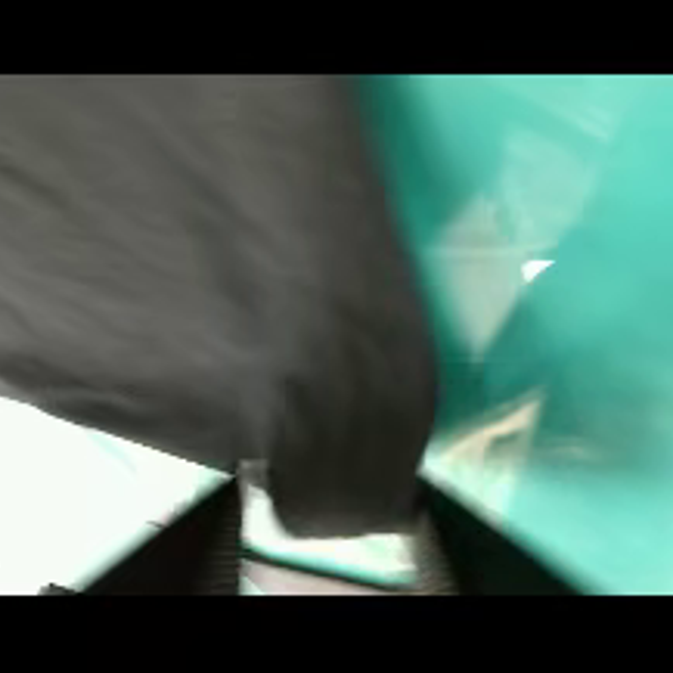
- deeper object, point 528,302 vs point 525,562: point 528,302
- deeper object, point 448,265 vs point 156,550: point 448,265
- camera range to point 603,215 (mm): 121
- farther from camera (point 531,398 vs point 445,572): point 531,398
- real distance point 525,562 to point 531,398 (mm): 45
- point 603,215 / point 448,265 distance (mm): 28
